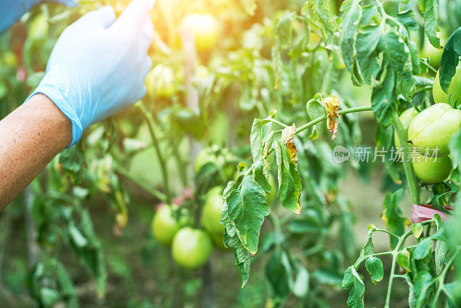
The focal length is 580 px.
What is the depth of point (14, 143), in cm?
63.7
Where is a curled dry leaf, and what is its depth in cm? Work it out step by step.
Position in the image: (332, 113)
Opposite edges: (331, 95), (333, 139)
Size in the image = √((333 - 331)² + (139 - 95)²) = 44 px
True size ≈ 4.5 cm
Distance = focal length · true size / size in the image = 580 · 4.5 / 44 = 59.3 cm
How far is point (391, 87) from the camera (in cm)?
53.4
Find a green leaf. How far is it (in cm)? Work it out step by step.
Position in the image: (248, 211)
Opposite edges: (246, 176), (252, 254)
Size in the image = √((252 - 246)² + (254 - 176)²) = 78 px
True size ≈ 7.6 cm
Distance = focal length · true size / size in the image = 580 · 7.6 / 78 = 56.5 cm
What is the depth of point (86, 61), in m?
0.743
